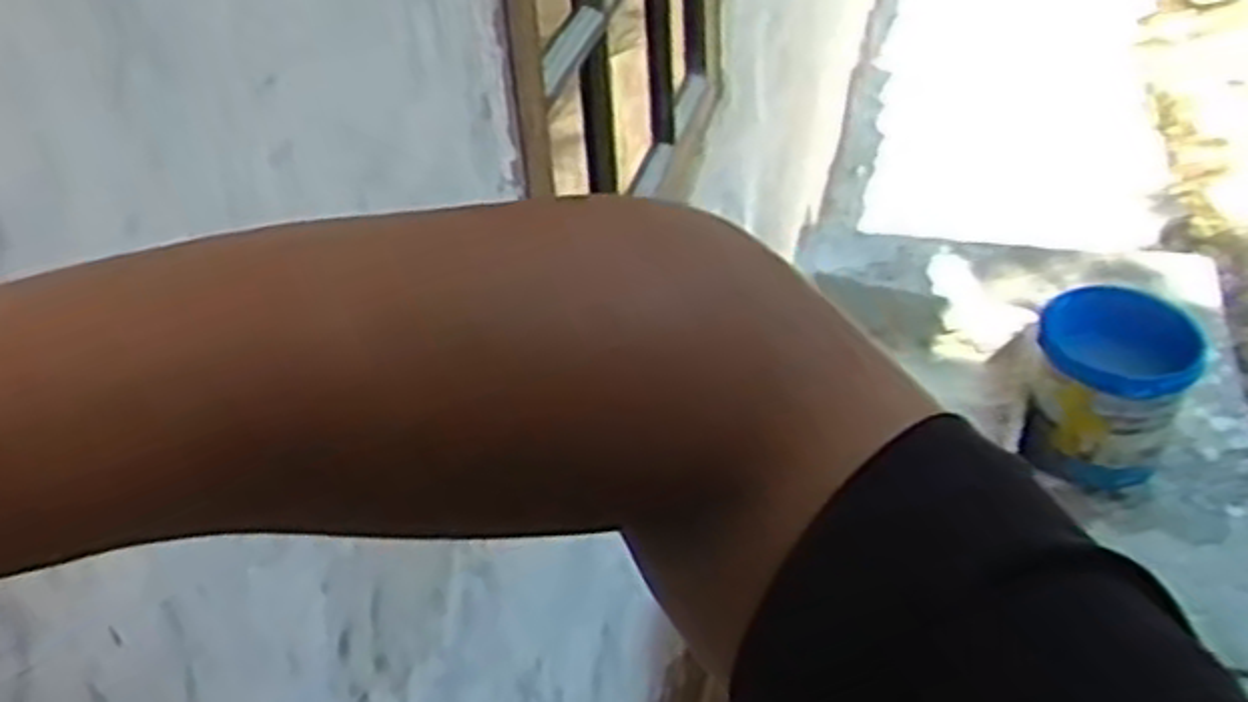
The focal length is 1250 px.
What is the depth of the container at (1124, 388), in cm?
140.7
